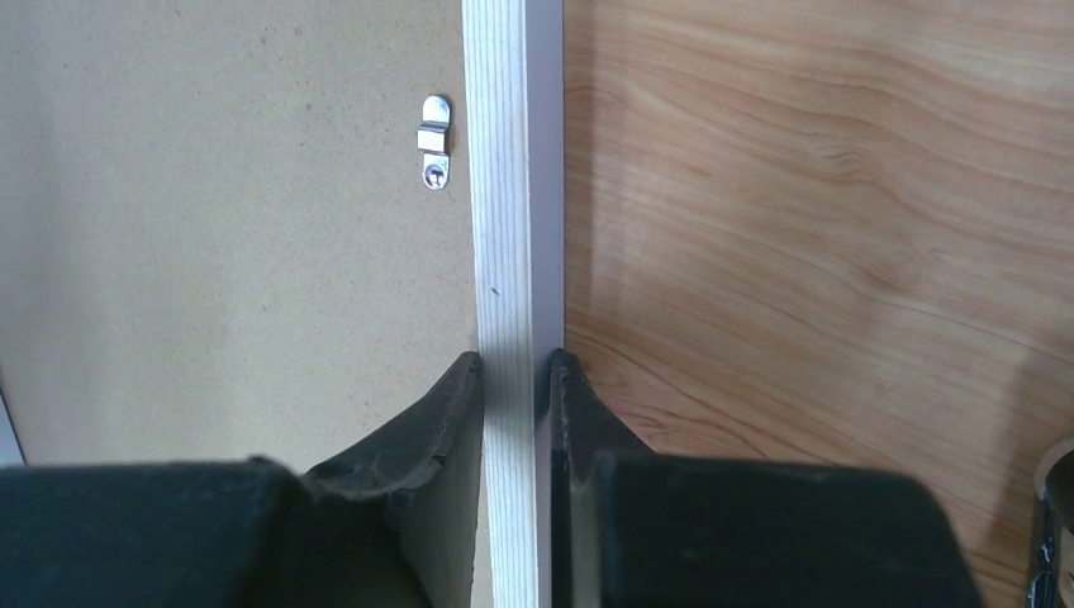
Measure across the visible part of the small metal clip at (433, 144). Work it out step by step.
Physical size ~ 2.3 cm
Opposite edges: (433, 95), (433, 189)
Size in pixels = 189 - 95 = 94 px
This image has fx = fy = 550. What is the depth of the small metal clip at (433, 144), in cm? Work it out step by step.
Distance = focal length * physical size / size in pixels = 550 * 2.3 / 94 = 13.5 cm
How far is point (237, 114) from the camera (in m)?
0.17
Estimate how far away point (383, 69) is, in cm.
14.0
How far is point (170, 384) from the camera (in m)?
0.22
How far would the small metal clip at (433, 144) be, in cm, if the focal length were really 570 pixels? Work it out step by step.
Distance = focal length * physical size / size in pixels = 570 * 2.3 / 94 = 13.9 cm
